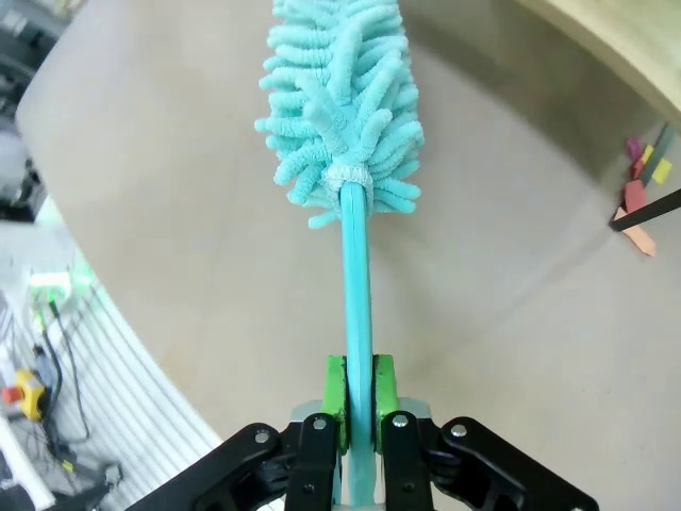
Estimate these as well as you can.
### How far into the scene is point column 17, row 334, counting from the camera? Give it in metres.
0.623 meters

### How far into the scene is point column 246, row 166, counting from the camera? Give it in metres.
0.351 meters

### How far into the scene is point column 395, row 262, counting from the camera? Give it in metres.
0.314 meters

